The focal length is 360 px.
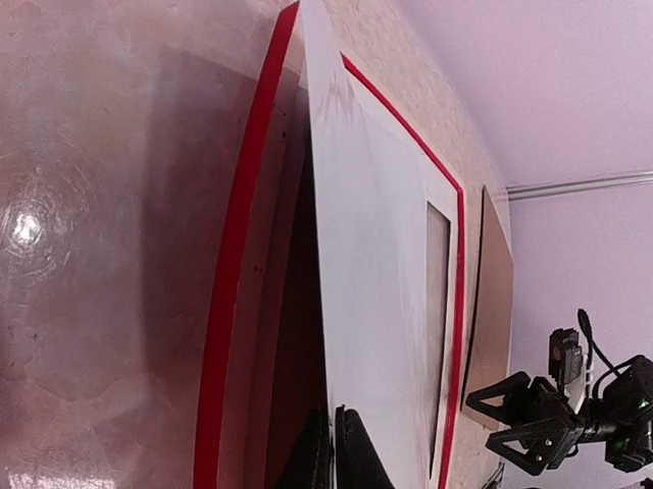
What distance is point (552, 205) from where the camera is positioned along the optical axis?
33.56 inches

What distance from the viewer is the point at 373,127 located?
28.7cm

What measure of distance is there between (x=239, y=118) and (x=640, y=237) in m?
0.968

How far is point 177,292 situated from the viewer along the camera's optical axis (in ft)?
0.501

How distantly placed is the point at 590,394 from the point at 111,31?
20.46 inches

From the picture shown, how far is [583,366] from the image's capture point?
0.942ft

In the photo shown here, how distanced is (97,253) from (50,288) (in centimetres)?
2.5

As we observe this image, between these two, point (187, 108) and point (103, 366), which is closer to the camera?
point (103, 366)

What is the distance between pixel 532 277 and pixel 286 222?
863 mm

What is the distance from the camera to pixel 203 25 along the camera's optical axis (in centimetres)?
17.1

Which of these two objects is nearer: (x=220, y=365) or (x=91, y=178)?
(x=91, y=178)

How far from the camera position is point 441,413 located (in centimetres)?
36.5

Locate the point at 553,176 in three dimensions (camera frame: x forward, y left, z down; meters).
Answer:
(0.800, -0.587, -0.177)

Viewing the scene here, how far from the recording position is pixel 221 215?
0.581ft

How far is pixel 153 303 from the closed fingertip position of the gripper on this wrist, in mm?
94

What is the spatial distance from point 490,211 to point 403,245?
16.04 inches

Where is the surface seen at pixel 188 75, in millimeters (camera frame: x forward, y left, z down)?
(164, 72, -88)

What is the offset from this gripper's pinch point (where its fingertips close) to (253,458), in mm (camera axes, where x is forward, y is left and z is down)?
(58, 37, 53)

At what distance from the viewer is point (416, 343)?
334mm

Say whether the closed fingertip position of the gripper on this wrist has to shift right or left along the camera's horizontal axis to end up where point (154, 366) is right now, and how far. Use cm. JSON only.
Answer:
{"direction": "left", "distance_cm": 7.6}

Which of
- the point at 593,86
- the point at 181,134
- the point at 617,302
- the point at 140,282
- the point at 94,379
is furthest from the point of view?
the point at 617,302

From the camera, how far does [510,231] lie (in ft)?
2.761

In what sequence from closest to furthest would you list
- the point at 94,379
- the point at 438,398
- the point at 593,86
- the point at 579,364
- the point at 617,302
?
the point at 94,379 → the point at 579,364 → the point at 438,398 → the point at 593,86 → the point at 617,302

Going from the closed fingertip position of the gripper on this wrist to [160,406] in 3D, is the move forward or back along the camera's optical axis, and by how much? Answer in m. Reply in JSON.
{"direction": "forward", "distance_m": 0.043}

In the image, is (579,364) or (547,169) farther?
(547,169)

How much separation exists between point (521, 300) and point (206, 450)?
0.898 metres

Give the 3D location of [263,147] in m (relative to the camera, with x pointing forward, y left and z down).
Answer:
(0.177, 0.032, -0.050)
